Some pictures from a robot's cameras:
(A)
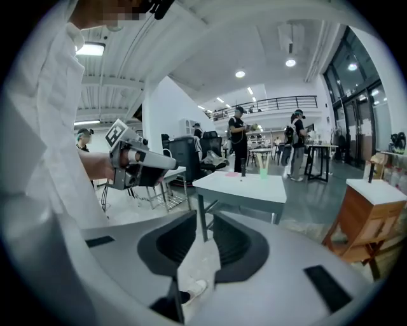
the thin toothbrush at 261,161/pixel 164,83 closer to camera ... the thin toothbrush at 261,161
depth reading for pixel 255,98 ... 6.61 meters
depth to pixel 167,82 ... 2.60 meters
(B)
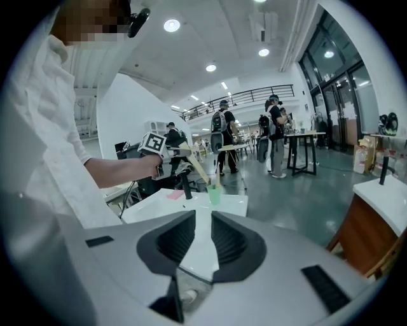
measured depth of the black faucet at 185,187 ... 0.57 meters
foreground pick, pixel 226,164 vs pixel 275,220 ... pixel 275,220
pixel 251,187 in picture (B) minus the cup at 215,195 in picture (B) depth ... 0.97 meters
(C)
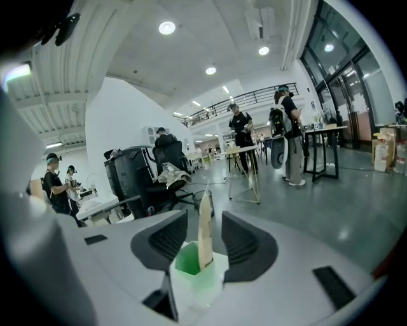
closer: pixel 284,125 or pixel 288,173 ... pixel 284,125
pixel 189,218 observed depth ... 1.08 meters
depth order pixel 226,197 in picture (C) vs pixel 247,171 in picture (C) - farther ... pixel 247,171 in picture (C)
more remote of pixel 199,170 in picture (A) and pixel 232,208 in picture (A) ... pixel 199,170 in picture (A)
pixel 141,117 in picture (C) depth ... 2.49 meters
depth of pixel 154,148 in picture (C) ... 1.51 meters
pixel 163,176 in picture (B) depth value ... 0.32 meters
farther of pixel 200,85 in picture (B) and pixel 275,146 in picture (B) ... pixel 200,85 in picture (B)
